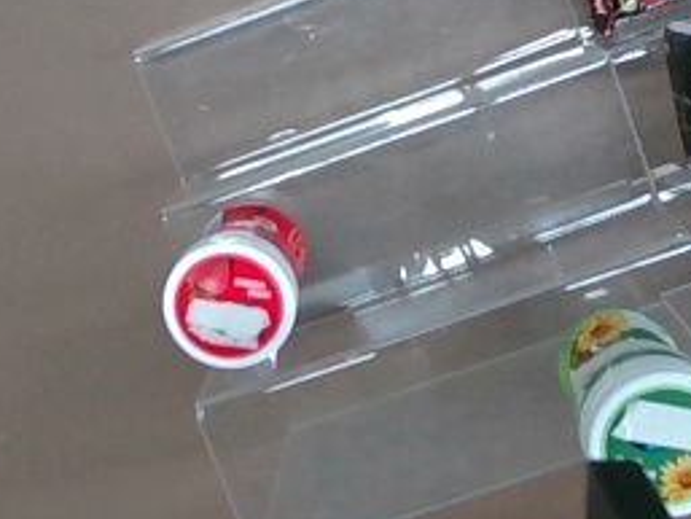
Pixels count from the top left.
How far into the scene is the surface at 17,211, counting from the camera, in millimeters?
602 millimeters
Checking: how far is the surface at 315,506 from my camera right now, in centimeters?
51.9 centimeters
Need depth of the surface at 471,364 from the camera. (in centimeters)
60.9 centimeters
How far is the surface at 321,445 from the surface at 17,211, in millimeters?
213 millimeters
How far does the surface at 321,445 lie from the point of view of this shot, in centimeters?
56.4 centimeters
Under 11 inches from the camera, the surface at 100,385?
no
